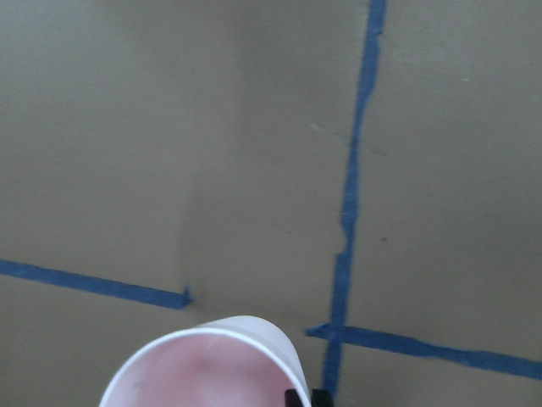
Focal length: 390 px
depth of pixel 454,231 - 222mm.
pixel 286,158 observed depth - 241mm.
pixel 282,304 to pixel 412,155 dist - 117mm.
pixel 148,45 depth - 261mm.
